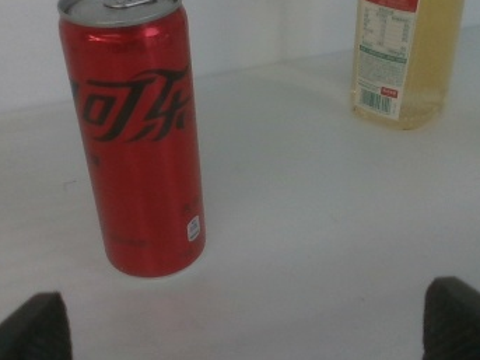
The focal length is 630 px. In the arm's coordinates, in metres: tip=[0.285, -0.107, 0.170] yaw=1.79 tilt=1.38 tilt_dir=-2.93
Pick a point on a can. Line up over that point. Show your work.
Can: pixel (136, 128)
Going straight down, the gripper lands: below the image
Gap right in the image ≈ -0.043 m
Gap up in the image ≈ 0.160 m
Image right, in the arm's axes = (cos(yaw), sin(yaw)) = (cos(1.79), sin(1.79)) = (-0.217, 0.976)
Image up, in the arm's axes = (-sin(yaw), cos(yaw)) = (-0.976, -0.217)
Move = gap right × image right + gap up × image up = -0.043 × (-0.217, 0.976) + 0.160 × (-0.976, -0.217) = (-0.147, -0.077) m
Goal = tip + move = (0.285, -0.107) + (-0.147, -0.077) = (0.138, -0.184) m
Distance to move = √((-0.147)² + (-0.077)²) = 0.166 m
Lined up to begin with (within 0.02 m)? 0.166 ≥ 0.02, so no
